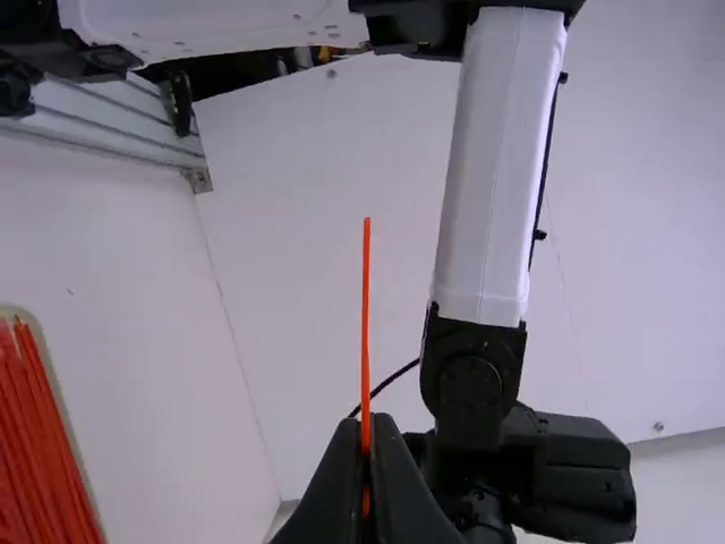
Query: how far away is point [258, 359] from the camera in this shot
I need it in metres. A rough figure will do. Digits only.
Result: 0.84
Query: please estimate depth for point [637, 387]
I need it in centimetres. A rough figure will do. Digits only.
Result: 78
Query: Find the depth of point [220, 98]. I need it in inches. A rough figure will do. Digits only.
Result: 31
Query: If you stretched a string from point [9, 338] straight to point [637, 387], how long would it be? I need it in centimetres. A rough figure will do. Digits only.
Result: 90
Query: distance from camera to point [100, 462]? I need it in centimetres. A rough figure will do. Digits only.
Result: 46
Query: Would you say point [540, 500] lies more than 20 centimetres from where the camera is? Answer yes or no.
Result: Yes
